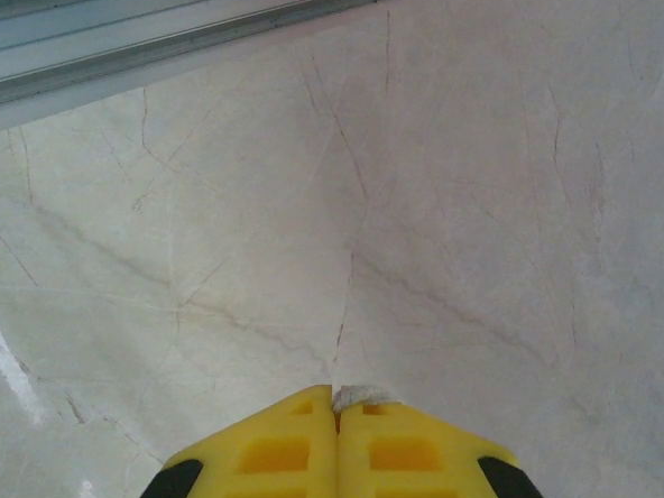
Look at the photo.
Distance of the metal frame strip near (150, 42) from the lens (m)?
0.168 m
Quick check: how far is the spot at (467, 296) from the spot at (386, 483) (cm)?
16.9 cm
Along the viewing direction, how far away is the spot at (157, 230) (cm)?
16.5 cm
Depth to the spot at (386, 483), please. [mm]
59 mm
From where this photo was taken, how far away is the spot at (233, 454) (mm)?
65 mm
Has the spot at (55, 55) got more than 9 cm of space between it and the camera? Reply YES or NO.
YES
